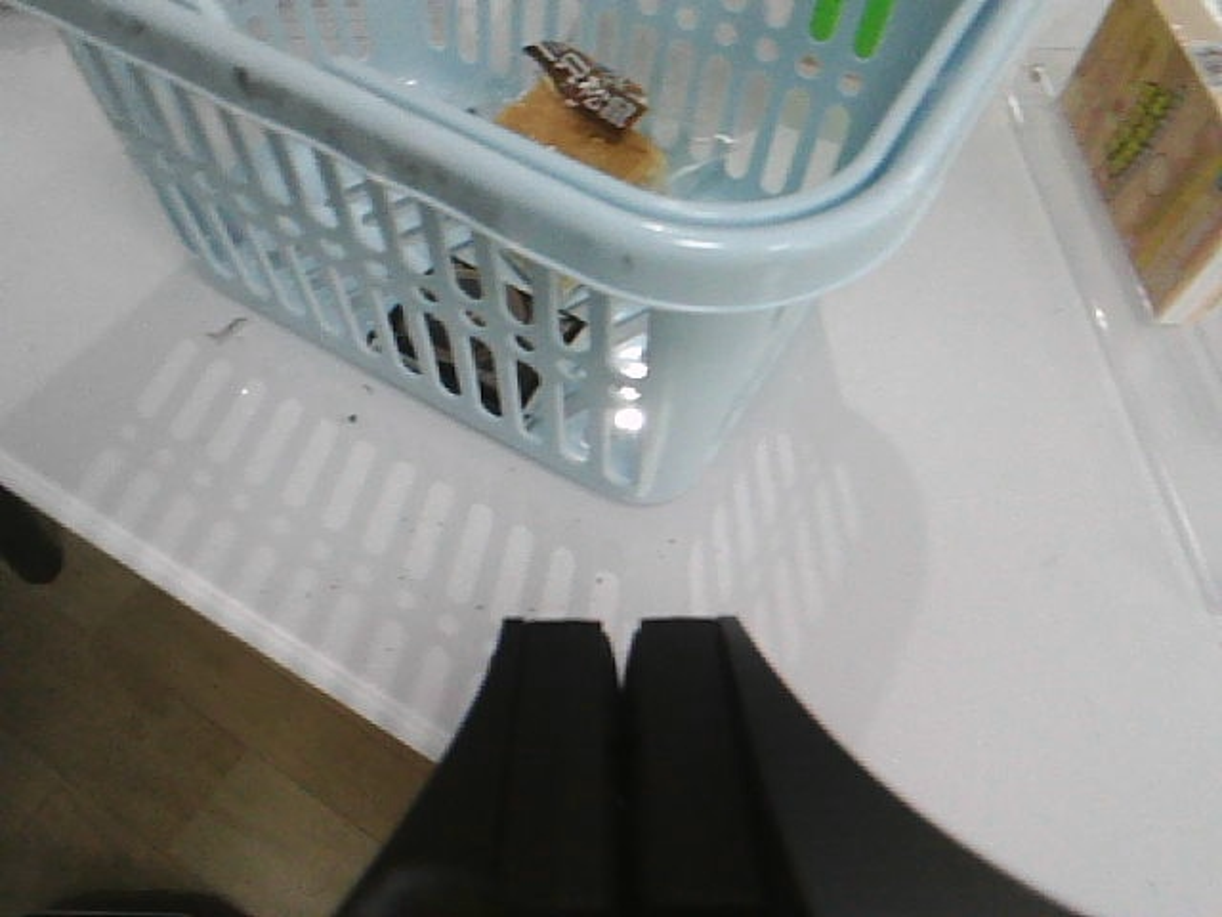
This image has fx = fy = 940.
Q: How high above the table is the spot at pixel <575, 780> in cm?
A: Its height is 25.2 centimetres.
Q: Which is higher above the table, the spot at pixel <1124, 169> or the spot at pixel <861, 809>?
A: It's the spot at pixel <861, 809>.
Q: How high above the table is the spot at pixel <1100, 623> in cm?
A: It's 0.0 centimetres up.
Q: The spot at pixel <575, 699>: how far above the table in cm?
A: It's 24.3 centimetres up.
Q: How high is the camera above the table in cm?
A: It's 33.7 centimetres up.
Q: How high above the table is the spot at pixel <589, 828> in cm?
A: Its height is 25.6 centimetres.
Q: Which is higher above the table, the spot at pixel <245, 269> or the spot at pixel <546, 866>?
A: It's the spot at pixel <546, 866>.
